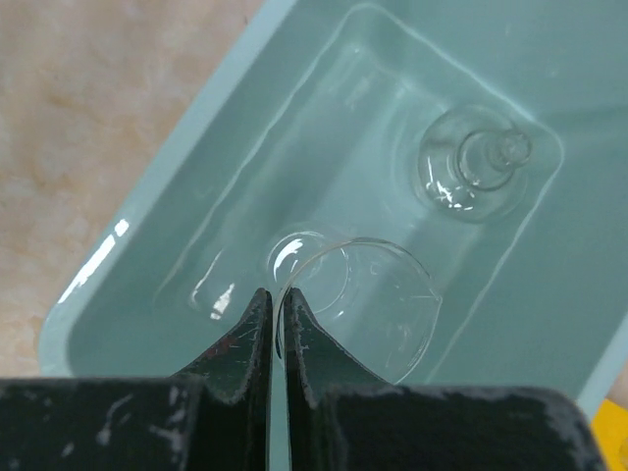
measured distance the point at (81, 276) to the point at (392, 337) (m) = 0.224
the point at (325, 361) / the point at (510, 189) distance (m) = 0.292
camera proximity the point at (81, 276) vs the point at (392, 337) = point at (81, 276)
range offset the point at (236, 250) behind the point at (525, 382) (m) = 0.085
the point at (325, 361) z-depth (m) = 0.085
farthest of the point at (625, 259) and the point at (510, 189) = point at (510, 189)
